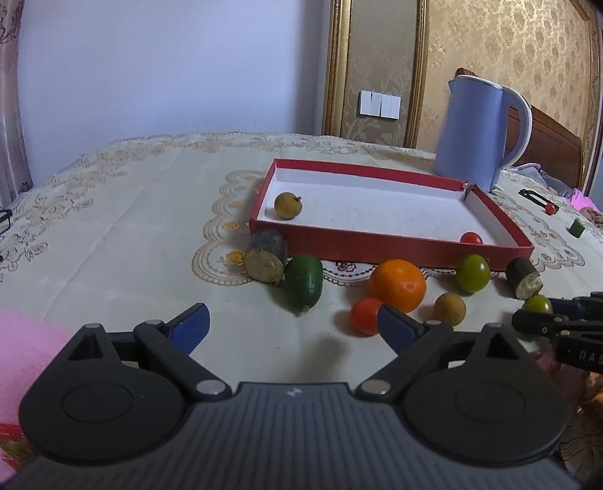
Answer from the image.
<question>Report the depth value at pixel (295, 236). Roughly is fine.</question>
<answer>That's 23 centimeters.</answer>
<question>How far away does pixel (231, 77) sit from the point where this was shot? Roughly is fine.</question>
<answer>About 83 centimeters from the camera.</answer>
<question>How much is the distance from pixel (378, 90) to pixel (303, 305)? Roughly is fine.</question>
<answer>94 centimeters or so.</answer>
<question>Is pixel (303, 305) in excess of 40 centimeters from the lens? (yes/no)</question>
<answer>No</answer>
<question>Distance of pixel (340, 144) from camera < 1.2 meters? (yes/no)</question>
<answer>Yes</answer>
